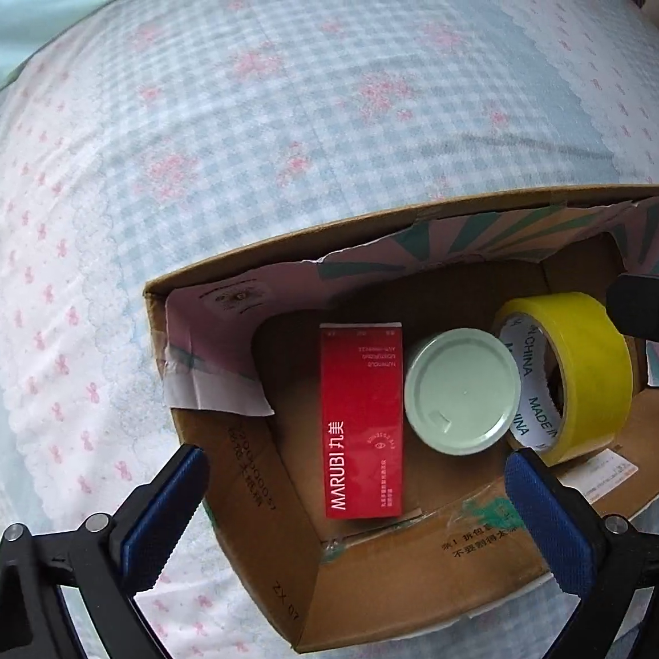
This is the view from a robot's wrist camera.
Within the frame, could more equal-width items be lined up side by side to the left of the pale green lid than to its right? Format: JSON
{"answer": "yes"}

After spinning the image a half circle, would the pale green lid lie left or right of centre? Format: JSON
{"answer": "left"}

